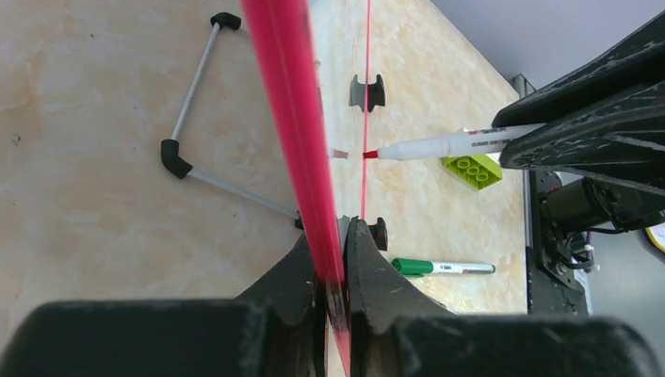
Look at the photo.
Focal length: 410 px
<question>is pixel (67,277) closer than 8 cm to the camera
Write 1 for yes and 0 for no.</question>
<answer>0</answer>
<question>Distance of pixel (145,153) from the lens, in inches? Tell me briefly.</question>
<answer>The range from the camera to pixel (145,153) is 9.6 in.</answer>
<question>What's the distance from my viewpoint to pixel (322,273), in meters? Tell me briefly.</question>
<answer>Pixel (322,273) has a depth from the camera of 0.089 m.</answer>
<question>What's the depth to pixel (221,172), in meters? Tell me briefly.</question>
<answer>Along the camera's viewing axis, pixel (221,172) is 0.271 m out.</answer>
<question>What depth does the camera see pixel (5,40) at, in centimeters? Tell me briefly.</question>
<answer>Along the camera's viewing axis, pixel (5,40) is 21.9 cm out.</answer>
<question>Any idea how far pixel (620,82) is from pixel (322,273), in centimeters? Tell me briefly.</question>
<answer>As the crow flies, pixel (620,82) to pixel (322,273) is 13.0 cm.</answer>
